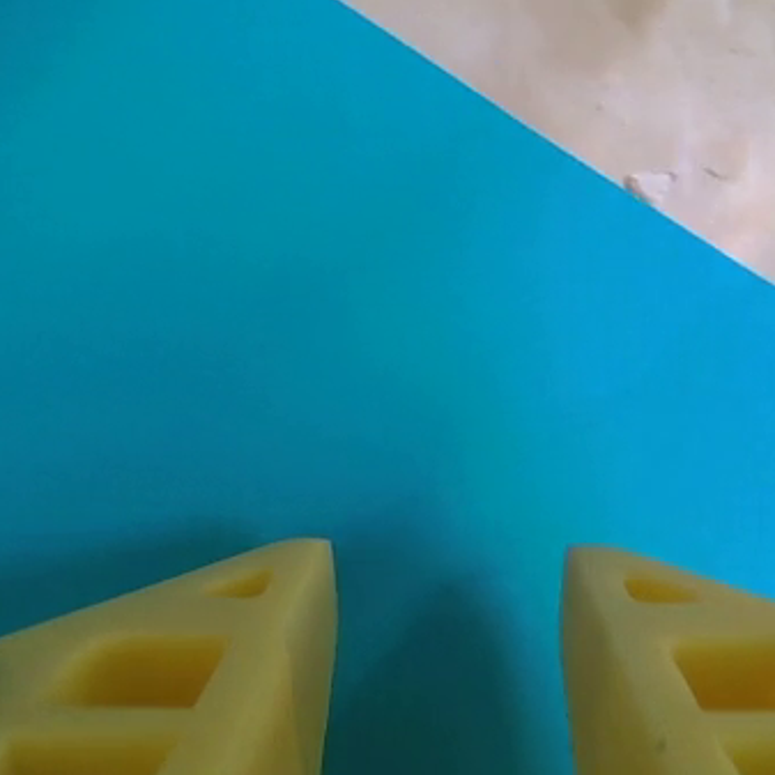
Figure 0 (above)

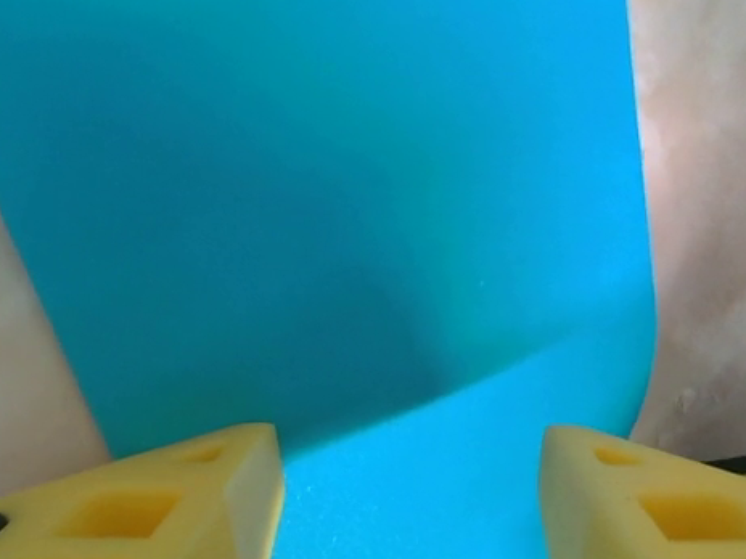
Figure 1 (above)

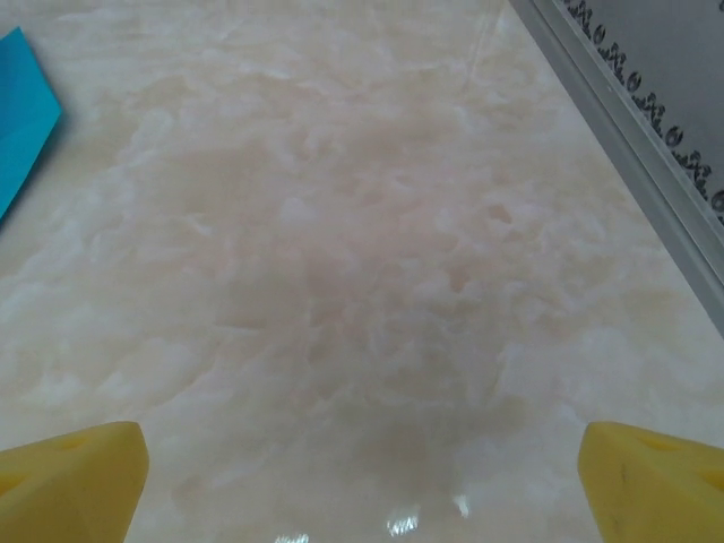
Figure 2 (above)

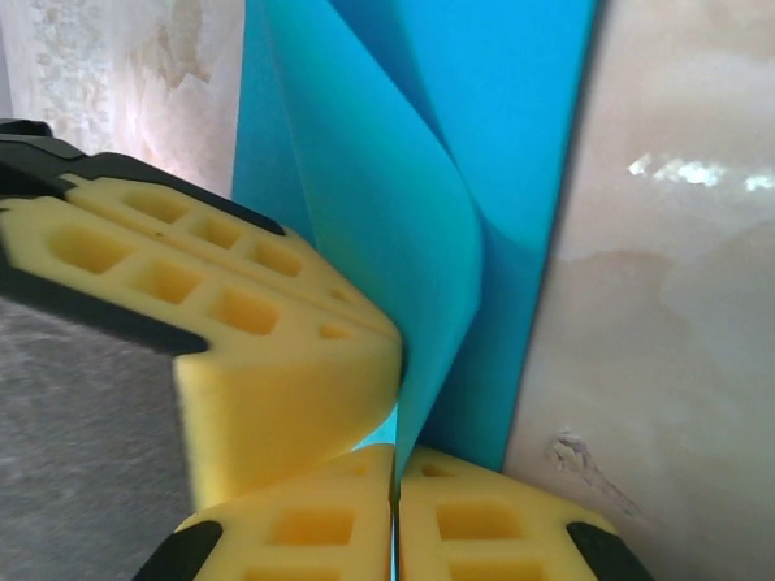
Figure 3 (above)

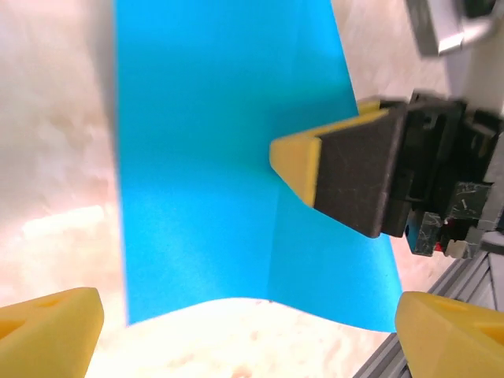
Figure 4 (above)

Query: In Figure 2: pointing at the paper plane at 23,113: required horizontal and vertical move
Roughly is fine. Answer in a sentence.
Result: You'd go 19 cm left and 5 cm up.
